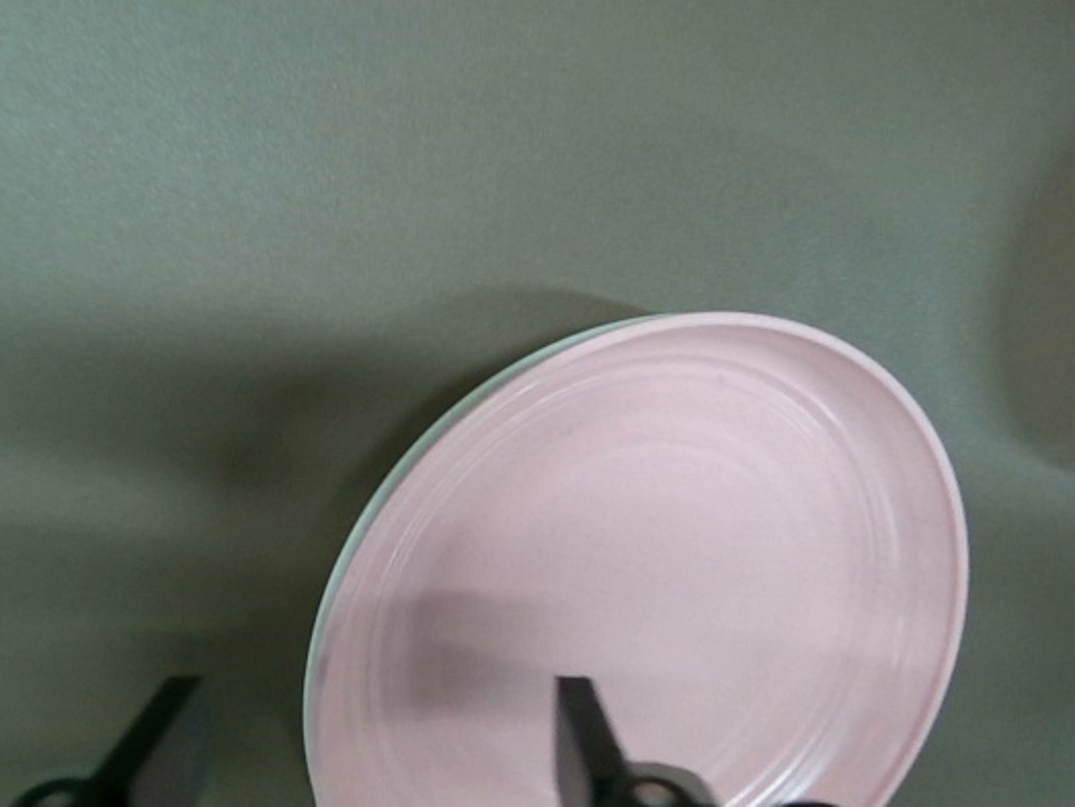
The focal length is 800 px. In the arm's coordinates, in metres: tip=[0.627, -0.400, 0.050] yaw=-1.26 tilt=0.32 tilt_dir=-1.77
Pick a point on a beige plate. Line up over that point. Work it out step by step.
Beige plate: at (345, 571)
Where the gripper would land: (345, 620)
Offset right in the picture ≈ 0.001 m
Offset up in the picture ≈ 0.012 m
Picture right, in the arm's axes = (cos(yaw), sin(yaw)) = (cos(-1.26), sin(-1.26)) = (0.306, -0.952)
Picture up, in the arm's axes = (-sin(yaw), cos(yaw)) = (0.952, 0.306)
Move = offset right × picture right + offset up × picture up = 0.001 × (0.306, -0.952) + 0.012 × (0.952, 0.306) = (0.012, 0.003) m
New position = tip + move = (0.627, -0.400) + (0.012, 0.003) = (0.639, -0.397) m
Distance to move = √(0.012² + 0.003²) = 0.012 m
Lined up to begin with (within 0.02 m)? 0.012 < 0.02, so yes
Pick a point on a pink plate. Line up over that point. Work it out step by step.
Pink plate: at (690, 567)
Where the gripper would land: (345, 620)
Offset right in the picture ≈ 0.107 m
Offset up in the picture ≈ -0.006 m (measured in the arm's xy plane; from this camera angle, the point appears above the landing spot)
Picture right, in the arm's axes = (cos(yaw), sin(yaw)) = (cos(-1.26), sin(-1.26)) = (0.306, -0.952)
Picture up, in the arm's axes = (-sin(yaw), cos(yaw)) = (0.952, 0.306)
Move = offset right × picture right + offset up × picture up = 0.107 × (0.306, -0.952) + (-0.006) × (0.952, 0.306) = (0.027, -0.104) m
New position = tip + move = (0.627, -0.400) + (0.027, -0.104) = (0.654, -0.504) m
Distance to move = √(0.027² + (-0.104)²) = 0.107 m
Lined up to begin with (within 0.02 m)? 0.107 ≥ 0.02, so no
